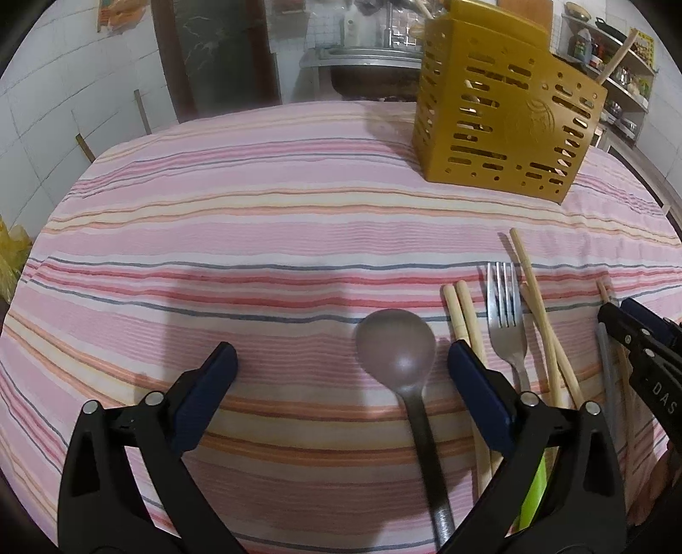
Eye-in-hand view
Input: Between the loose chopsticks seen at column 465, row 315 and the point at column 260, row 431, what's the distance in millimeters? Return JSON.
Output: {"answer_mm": 109}
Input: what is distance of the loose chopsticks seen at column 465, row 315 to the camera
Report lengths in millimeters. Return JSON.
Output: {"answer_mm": 120}
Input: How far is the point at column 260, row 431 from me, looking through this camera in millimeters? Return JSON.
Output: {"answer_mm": 91}
